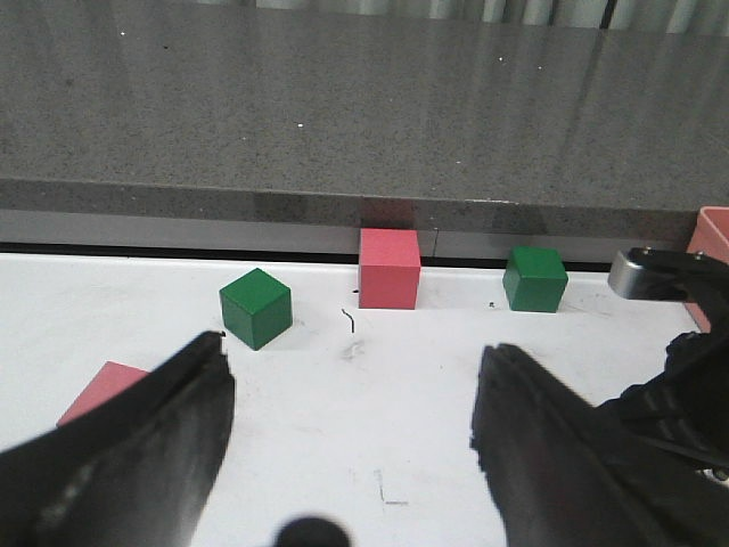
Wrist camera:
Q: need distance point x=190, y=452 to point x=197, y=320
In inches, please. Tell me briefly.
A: It comes to 19.1 in.
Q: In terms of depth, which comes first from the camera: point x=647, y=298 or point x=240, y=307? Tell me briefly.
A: It's point x=647, y=298.
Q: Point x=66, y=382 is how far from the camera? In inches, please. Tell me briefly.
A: Estimated at 19.2 in.
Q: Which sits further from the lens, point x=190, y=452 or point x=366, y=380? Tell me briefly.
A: Point x=366, y=380, I'd say.
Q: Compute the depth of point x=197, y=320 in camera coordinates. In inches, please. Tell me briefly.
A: 21.9 in or so.
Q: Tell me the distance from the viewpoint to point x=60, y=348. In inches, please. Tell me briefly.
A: Around 20.4 in.
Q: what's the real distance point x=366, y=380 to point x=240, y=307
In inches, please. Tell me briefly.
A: About 5.2 in apart.
